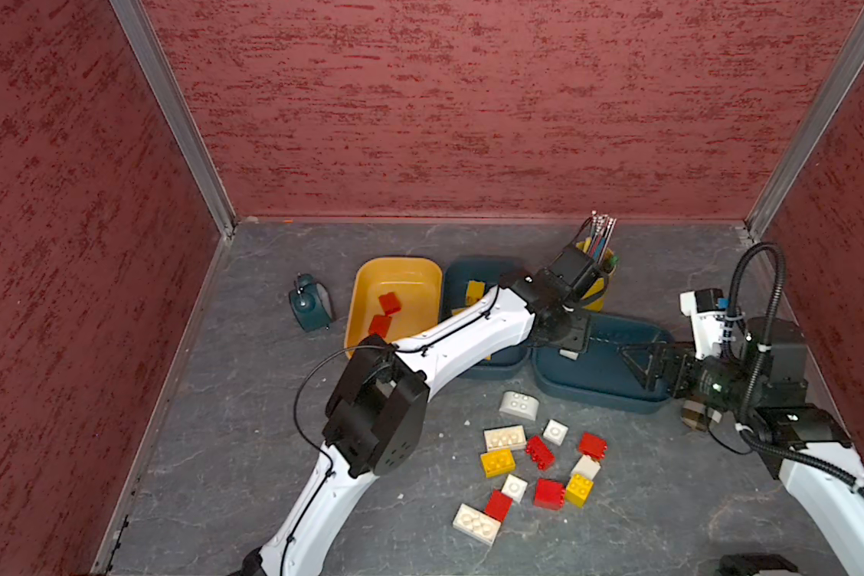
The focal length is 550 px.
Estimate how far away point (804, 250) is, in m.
1.128
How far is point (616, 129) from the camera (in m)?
1.095
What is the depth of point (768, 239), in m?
1.272
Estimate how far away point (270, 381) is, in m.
0.986
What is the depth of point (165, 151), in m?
1.051
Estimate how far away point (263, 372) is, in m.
1.001
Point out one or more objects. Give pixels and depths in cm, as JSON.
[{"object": "white curved lego", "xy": [513, 402], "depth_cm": 94.4}, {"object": "white lego", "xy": [587, 466], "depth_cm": 88.3}, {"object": "small teal bottle", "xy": [310, 302], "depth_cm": 99.8}, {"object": "small white lego", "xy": [554, 430], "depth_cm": 92.7}, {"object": "red lego", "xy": [547, 493], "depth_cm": 86.1}, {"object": "small white lego", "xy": [514, 486], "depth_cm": 86.3}]
